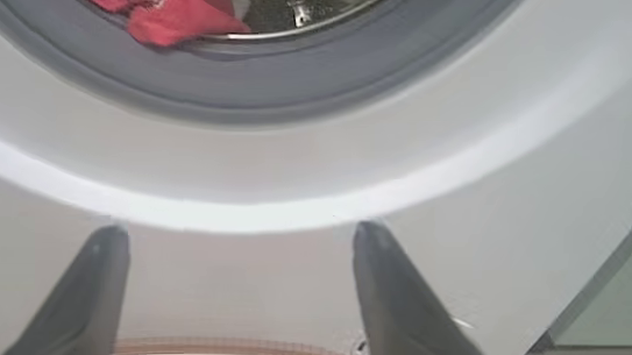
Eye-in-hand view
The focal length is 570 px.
Point (x=594, y=94) and point (x=440, y=256): which one is nearer to the camera?
(A) point (x=440, y=256) (B) point (x=594, y=94)
B

Point (x=359, y=15) and point (x=54, y=69): which one is nearer to the camera?
(A) point (x=359, y=15) (B) point (x=54, y=69)
B

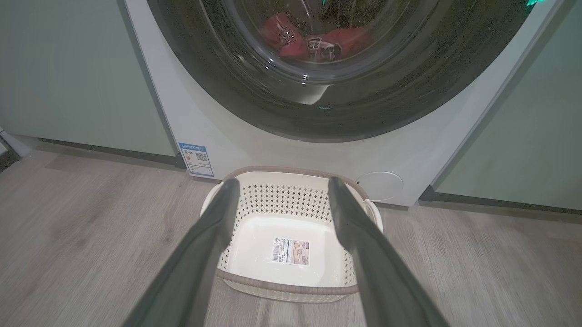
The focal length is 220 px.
Point (x=502, y=88) and point (x=93, y=64): which one is nearer to the camera?
(A) point (x=502, y=88) (B) point (x=93, y=64)
A

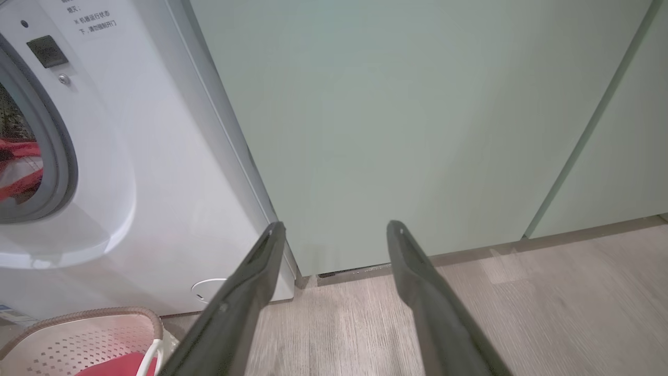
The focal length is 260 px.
Point (x=353, y=356) and point (x=452, y=193): which one is nearer to the camera?
(A) point (x=353, y=356) (B) point (x=452, y=193)
B

